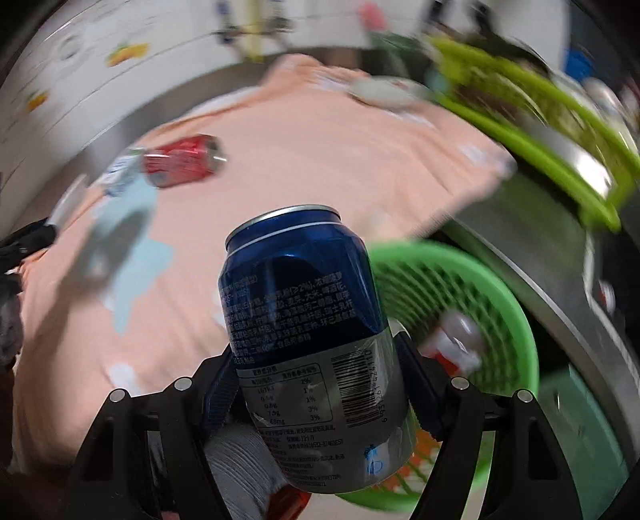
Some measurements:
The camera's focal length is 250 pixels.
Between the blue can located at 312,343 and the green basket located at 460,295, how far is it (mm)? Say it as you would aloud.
two hundred sixty-one millimetres
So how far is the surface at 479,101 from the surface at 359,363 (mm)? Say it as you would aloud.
four hundred eighteen millimetres
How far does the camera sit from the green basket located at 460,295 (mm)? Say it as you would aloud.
two hundred sixty-eight millimetres
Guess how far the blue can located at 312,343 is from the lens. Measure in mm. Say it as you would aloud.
seventy-six millimetres
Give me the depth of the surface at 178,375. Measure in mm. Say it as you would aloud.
one hundred ninety-one millimetres
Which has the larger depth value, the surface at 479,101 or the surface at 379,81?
the surface at 379,81
